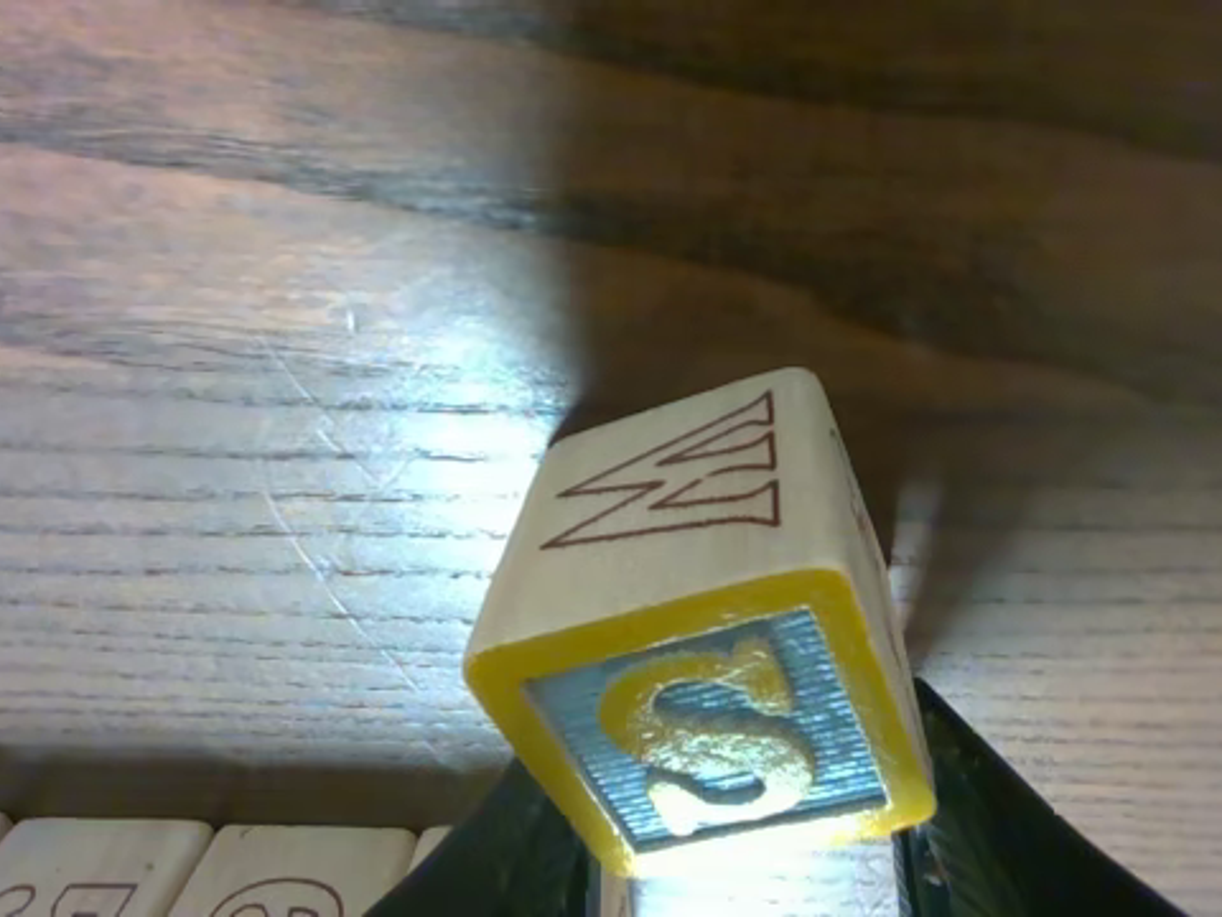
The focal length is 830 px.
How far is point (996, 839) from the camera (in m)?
0.060
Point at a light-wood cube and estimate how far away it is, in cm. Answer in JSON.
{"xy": [691, 671], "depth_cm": 6.2}
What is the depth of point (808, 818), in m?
0.070
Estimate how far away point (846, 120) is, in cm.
6.8
